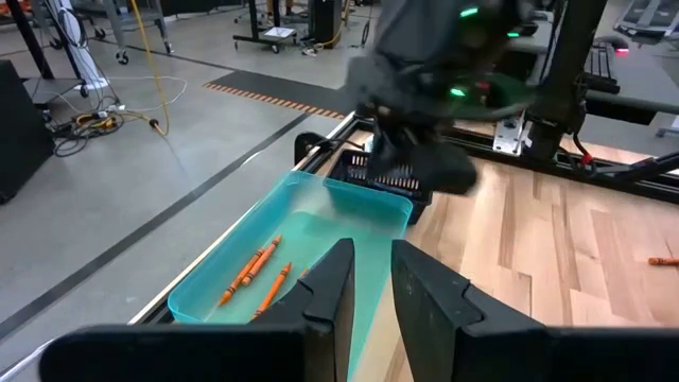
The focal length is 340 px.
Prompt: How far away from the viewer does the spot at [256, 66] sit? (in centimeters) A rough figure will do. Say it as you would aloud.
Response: three hundred sixty-nine centimetres

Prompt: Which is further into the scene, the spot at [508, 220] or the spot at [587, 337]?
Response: the spot at [508, 220]

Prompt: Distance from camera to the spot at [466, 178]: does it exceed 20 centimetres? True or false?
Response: true

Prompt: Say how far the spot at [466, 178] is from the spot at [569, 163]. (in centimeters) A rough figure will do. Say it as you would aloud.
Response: forty-eight centimetres

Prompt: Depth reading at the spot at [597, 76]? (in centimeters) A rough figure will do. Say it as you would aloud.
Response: eighty-one centimetres

